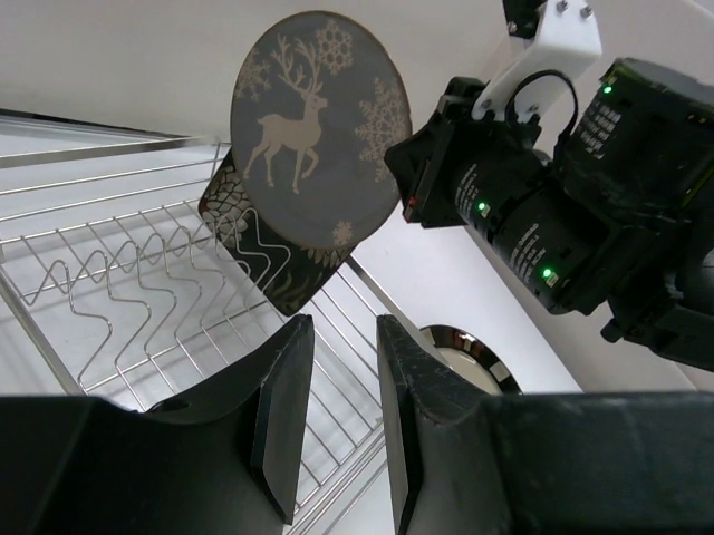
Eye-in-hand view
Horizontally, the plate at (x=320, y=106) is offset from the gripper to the left.
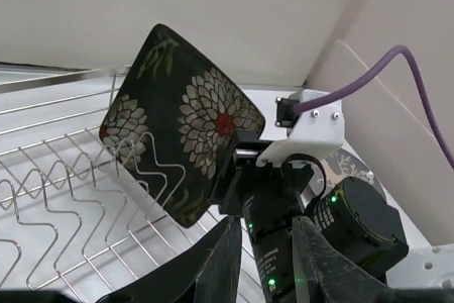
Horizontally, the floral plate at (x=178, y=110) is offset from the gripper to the left.
